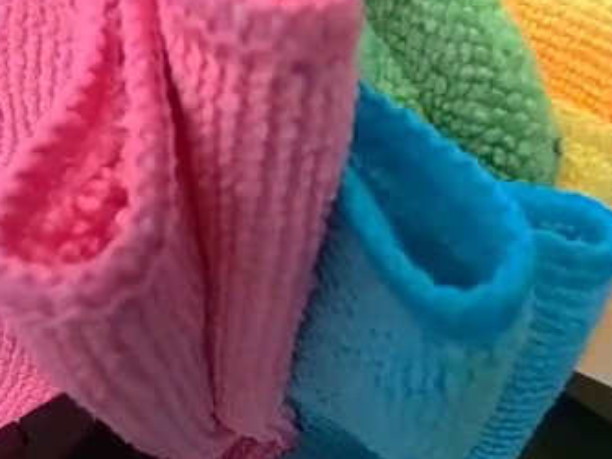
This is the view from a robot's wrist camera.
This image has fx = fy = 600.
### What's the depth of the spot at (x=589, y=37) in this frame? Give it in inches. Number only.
3.7

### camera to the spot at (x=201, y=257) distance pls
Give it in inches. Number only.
2.4

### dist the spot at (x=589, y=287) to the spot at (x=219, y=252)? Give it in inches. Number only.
1.6

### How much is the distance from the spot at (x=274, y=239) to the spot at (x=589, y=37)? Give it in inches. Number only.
2.6

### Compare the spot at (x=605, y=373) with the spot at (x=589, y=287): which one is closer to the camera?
spot at (x=589, y=287)

